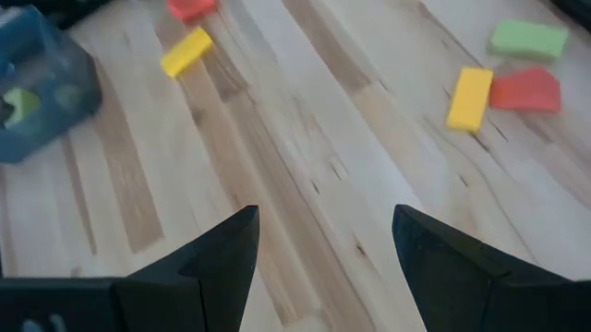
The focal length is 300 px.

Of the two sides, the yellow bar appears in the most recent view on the right.
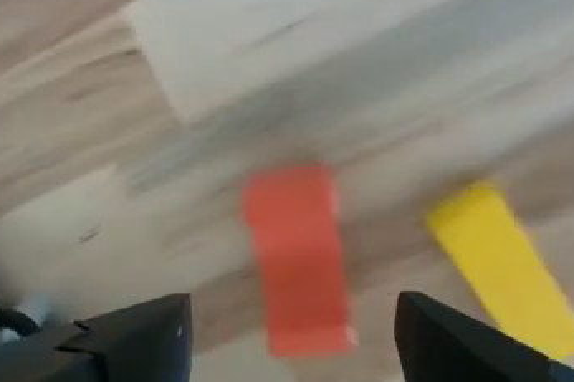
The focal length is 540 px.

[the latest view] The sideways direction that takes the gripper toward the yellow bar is right.
